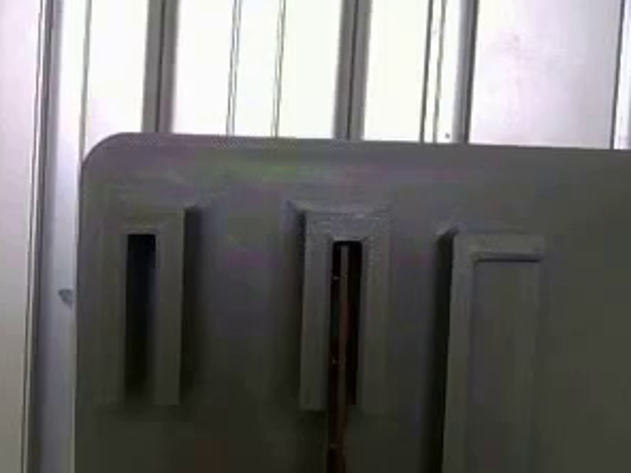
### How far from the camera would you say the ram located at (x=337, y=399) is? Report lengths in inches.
6.0 inches

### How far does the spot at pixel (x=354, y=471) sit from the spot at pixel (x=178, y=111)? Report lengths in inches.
3.2 inches

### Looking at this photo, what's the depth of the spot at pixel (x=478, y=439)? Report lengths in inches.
6.4 inches

